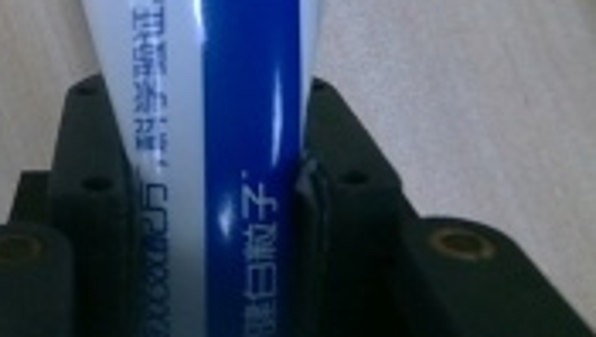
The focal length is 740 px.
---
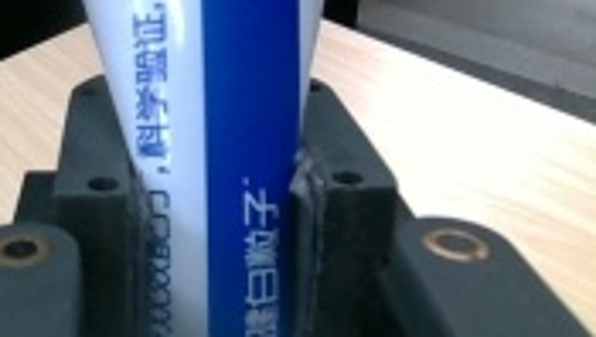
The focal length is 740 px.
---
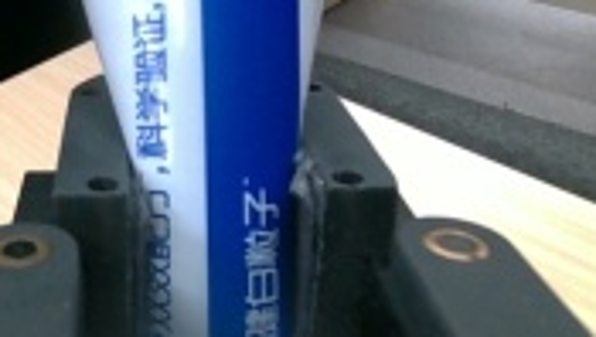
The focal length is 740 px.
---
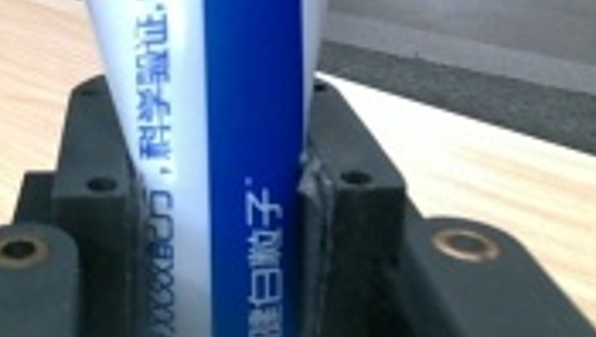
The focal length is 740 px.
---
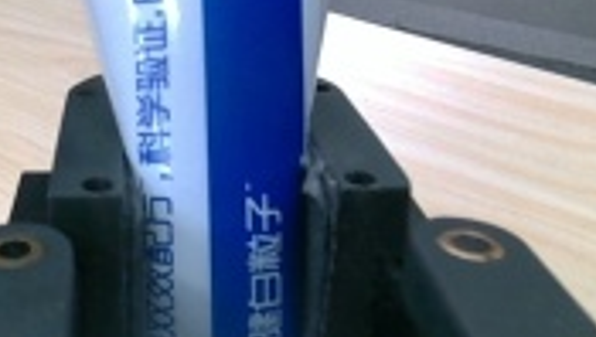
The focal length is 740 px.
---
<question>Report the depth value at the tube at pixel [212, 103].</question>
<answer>Approximately 8.1 cm</answer>
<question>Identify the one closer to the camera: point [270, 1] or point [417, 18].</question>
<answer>Point [270, 1]</answer>
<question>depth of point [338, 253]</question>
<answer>Approximately 8.3 cm</answer>
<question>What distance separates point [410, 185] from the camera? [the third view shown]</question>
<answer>Approximately 47.5 cm</answer>
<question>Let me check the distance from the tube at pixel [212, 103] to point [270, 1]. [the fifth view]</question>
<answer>Approximately 1.3 cm</answer>
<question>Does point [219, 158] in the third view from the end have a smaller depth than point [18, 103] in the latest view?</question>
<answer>Yes</answer>
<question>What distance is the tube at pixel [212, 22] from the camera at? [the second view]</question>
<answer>Approximately 7.8 cm</answer>
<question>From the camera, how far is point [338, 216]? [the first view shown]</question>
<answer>Approximately 7.9 cm</answer>
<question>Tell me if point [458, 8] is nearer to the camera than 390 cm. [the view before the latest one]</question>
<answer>Yes</answer>
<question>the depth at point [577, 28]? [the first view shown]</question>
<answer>Approximately 12.6 cm</answer>
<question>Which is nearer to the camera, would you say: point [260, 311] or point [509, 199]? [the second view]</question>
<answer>Point [260, 311]</answer>
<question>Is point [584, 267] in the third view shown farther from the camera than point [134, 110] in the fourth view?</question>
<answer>Yes</answer>
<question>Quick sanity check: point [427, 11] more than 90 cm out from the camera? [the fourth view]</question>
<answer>Yes</answer>
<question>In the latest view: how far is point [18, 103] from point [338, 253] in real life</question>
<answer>Approximately 31.2 cm</answer>
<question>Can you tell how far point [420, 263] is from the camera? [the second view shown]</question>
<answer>Approximately 7.5 cm</answer>
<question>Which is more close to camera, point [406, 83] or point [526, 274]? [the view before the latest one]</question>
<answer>Point [526, 274]</answer>
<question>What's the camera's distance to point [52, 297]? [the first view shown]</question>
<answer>Approximately 6.3 cm</answer>
